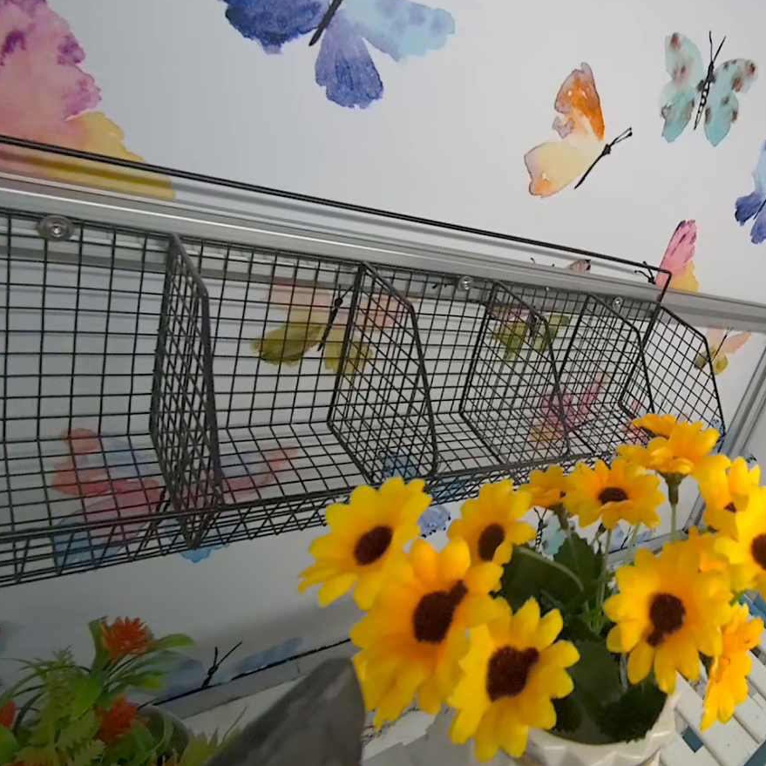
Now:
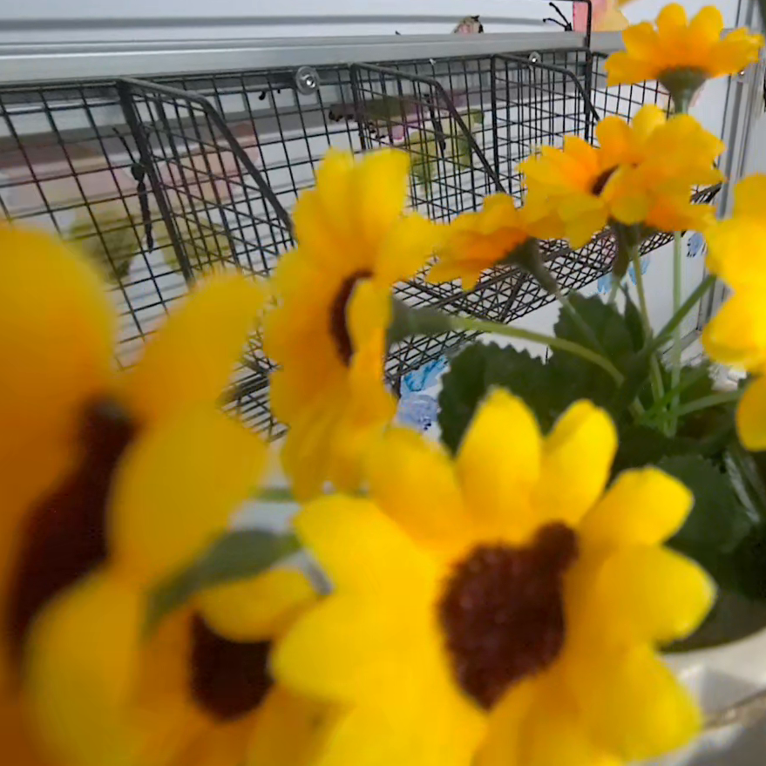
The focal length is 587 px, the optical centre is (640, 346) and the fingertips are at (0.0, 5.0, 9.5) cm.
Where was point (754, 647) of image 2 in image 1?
[592, 750]
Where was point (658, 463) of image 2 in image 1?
[574, 641]
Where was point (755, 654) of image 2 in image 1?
[592, 754]
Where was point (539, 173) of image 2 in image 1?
[578, 481]
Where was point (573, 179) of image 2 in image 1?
[592, 488]
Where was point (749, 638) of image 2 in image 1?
[592, 745]
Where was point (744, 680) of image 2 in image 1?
[582, 762]
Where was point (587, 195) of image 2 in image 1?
[596, 502]
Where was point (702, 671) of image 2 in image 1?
[565, 749]
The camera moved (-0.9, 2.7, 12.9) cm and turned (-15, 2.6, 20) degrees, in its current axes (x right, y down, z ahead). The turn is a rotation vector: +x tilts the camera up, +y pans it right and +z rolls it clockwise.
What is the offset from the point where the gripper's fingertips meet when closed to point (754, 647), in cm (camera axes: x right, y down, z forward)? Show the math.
In image 1: (592, 750)
Lens distortion: small, but non-square pixels can throw off triangulation
Estimated depth ≈ 9.7 cm
Right of the camera ≈ 1.9 cm
Down from the camera ≈ 4.6 cm
From the fingertips = (right, down, depth) - fingertips = (1.9, 4.6, 9.7) - (0.0, 5.0, 9.5) = (1.9, -0.4, 0.2) cm
Would closing now pinch that exact spot? yes
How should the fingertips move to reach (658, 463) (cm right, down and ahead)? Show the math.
In image 1: (574, 641)
Lens distortion: small, but non-square pixels can throw off triangulation
Estimated depth ≈ 11.4 cm
Right of the camera ≈ 0.4 cm
Down from the camera ≈ 2.1 cm
From the fingertips = (right, down, depth) - fingertips = (0.4, 2.1, 11.4) - (0.0, 5.0, 9.5) = (0.4, -2.9, 1.9) cm
Would closing now pinch that exact spot? no
